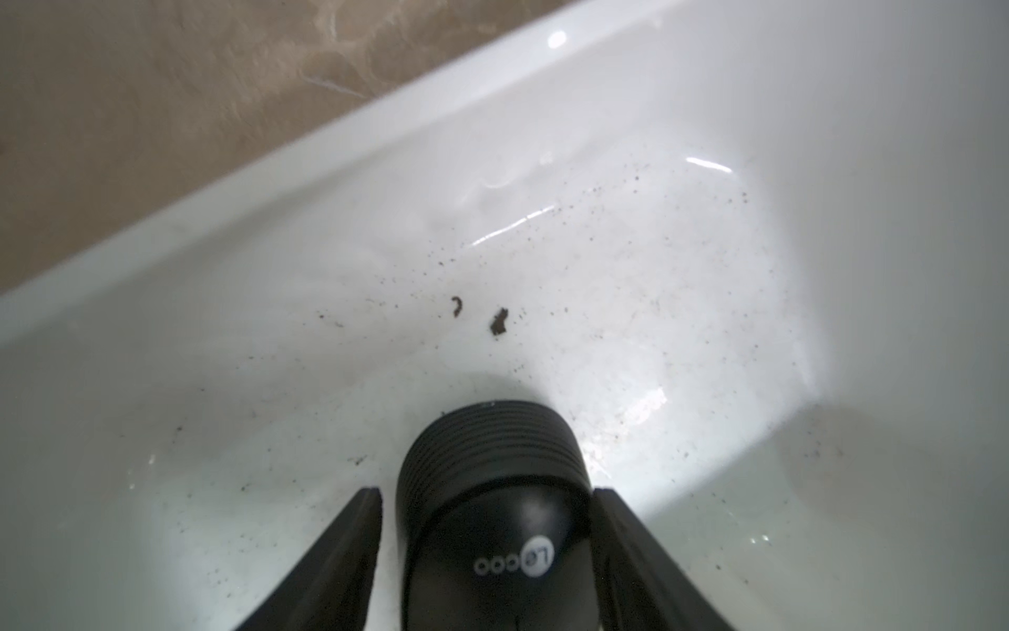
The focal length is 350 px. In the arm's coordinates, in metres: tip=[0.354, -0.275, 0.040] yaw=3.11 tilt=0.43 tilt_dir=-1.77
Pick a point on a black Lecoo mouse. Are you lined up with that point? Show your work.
Black Lecoo mouse: at (494, 448)
Going straight down, the gripper lands at: (489, 505)
Error right in the image ≈ 0.000 m
Error up in the image ≈ 0.017 m
Image right, in the arm's axes = (cos(yaw), sin(yaw)) = (cos(3.11), sin(3.11)) = (-1.000, 0.032)
Image up, in the arm's axes = (-sin(yaw), cos(yaw)) = (-0.032, -1.000)
Move = error right × image right + error up × image up = 0.000 × (-1.000, 0.032) + 0.017 × (-0.032, -1.000) = (-0.001, -0.017) m
Target = tip + move = (0.354, -0.275) + (-0.001, -0.017) = (0.353, -0.292) m
Length of the move = √((-0.001)² + (-0.017)²) = 0.017 m
Lined up (within 0.02 m)? 0.017 < 0.02, so yes
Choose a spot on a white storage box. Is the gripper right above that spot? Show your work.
White storage box: at (601, 262)
Going straight down, the gripper lands at: (489, 505)
Error right in the image ≈ 0.036 m
Error up in the image ≈ 0.062 m
Image right, in the arm's axes = (cos(yaw), sin(yaw)) = (cos(3.11), sin(3.11)) = (-1.000, 0.032)
Image up, in the arm's axes = (-sin(yaw), cos(yaw)) = (-0.032, -1.000)
Move = error right × image right + error up × image up = 0.036 × (-1.000, 0.032) + 0.062 × (-0.032, -1.000) = (-0.038, -0.061) m
Target = tip + move = (0.354, -0.275) + (-0.038, -0.061) = (0.316, -0.336) m
Length of the move = √((-0.038)² + (-0.061)²) = 0.072 m
Lined up (within 0.02 m)? 0.072 ≥ 0.02, so no
